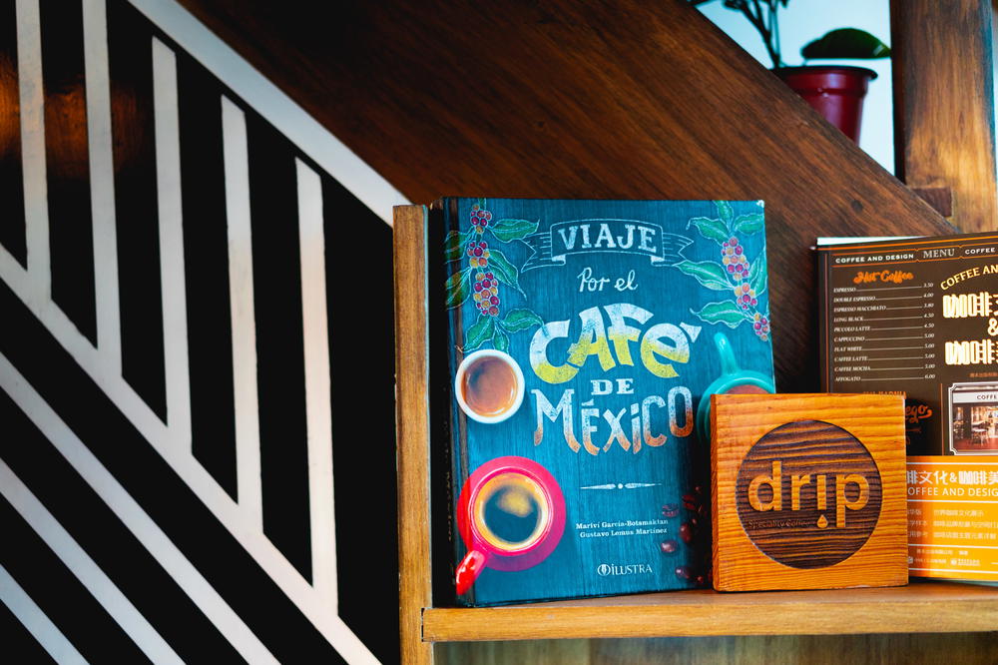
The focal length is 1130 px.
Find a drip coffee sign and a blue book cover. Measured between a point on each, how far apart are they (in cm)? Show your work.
Drip coffee sign: pixel (807, 490), depth ~ 80.8 cm
Blue book cover: pixel (590, 386), depth ~ 82.4 cm
Gap across the image ~ 17.0 cm
Depth gap = 82.4 - 80.8 = 1.6 cm
Total distance = sqrt(gap across the image**2 + depth gap**2) = sqrt(17.0**2 + 1.6**2) = 17.1 cm
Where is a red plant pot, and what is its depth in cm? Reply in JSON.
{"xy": [832, 92], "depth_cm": 103.8}
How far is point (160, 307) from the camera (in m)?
1.112
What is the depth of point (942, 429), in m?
0.841
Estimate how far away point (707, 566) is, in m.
0.819
